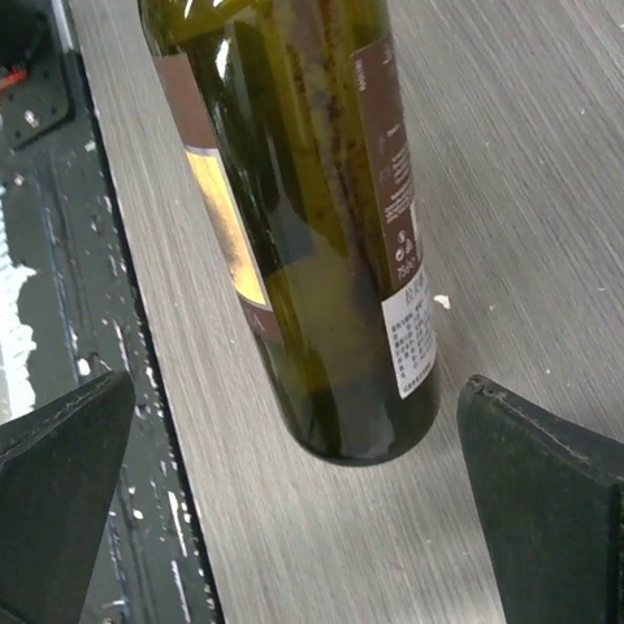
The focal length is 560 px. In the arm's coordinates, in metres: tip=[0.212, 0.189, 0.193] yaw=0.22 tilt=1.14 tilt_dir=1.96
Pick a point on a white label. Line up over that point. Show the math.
White label: pixel (412, 343)
Where the gripper would land: (352, 406)
Gap right in the picture ≈ 0.024 m
Gap up in the picture ≈ 0.022 m
Picture right, in the arm's axes = (cos(yaw), sin(yaw)) = (cos(0.22), sin(0.22)) = (0.976, 0.218)
Picture up, in the arm's axes = (-sin(yaw), cos(yaw)) = (-0.218, 0.976)
Move = gap right * picture right + gap up * picture up = 0.024 * (0.976, 0.218) + 0.022 * (-0.218, 0.976) = (0.019, 0.027) m
Target = tip + move = (0.212, 0.189) + (0.019, 0.027) = (0.231, 0.216) m
Length of the move = sqrt(0.019^2 + 0.027^2) = 0.033 m
Lined up to begin with (within 0.02 m)? 0.033 >= 0.02, so no
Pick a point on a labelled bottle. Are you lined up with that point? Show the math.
Labelled bottle: pixel (274, 68)
Where the gripper would land: (352, 406)
Gap right in the picture ≈ 0.003 m
Gap up in the picture ≈ 0.082 m
Picture right, in the arm's axes = (cos(yaw), sin(yaw)) = (cos(0.22), sin(0.22)) = (0.976, 0.218)
Picture up, in the arm's axes = (-sin(yaw), cos(yaw)) = (-0.218, 0.976)
Move = gap right * picture right + gap up * picture up = 0.003 * (0.976, 0.218) + 0.082 * (-0.218, 0.976) = (-0.015, 0.081) m
Target = tip + move = (0.212, 0.189) + (-0.015, 0.081) = (0.197, 0.270) m
Length of the move = sqrt((-0.015)^2 + 0.081^2) = 0.082 m
Lined up (within 0.02 m)? 0.082 >= 0.02, so no
